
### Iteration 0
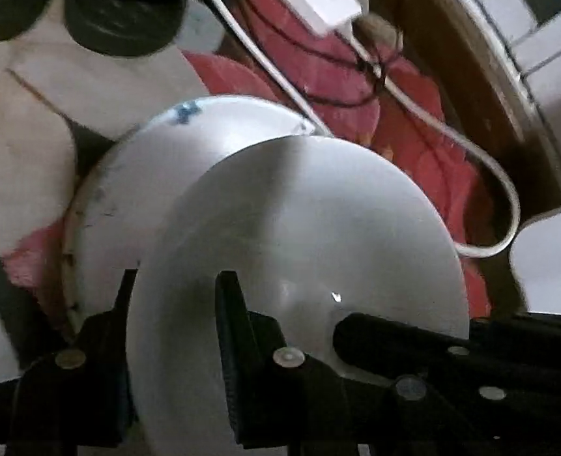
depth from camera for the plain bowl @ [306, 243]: 14.1 centimeters or so.
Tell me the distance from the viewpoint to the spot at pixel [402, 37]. Roughly 49.2 centimeters.

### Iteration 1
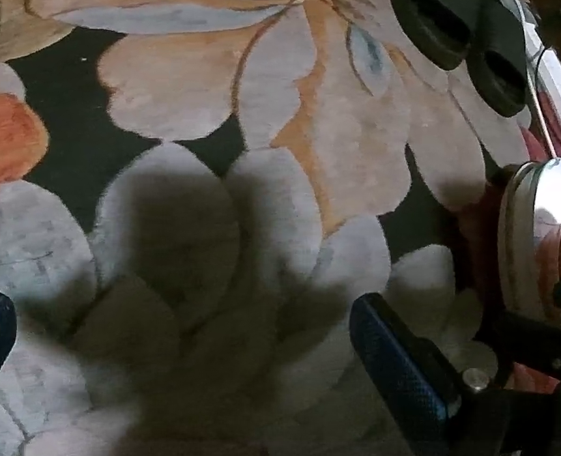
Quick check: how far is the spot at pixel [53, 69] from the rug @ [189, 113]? It comes to 9.1 centimeters.
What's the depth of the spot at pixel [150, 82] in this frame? Approximately 22.8 centimeters.
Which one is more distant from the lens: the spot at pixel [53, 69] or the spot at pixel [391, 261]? Looks like the spot at pixel [391, 261].
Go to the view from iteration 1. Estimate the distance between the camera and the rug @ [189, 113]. Maybe 23.5 centimeters.
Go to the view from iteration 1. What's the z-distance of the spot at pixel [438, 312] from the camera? Its depth is about 29.2 centimeters.
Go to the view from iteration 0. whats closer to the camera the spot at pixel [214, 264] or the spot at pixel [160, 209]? That would be the spot at pixel [214, 264].
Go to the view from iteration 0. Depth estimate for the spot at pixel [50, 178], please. Approximately 21.0 centimeters.
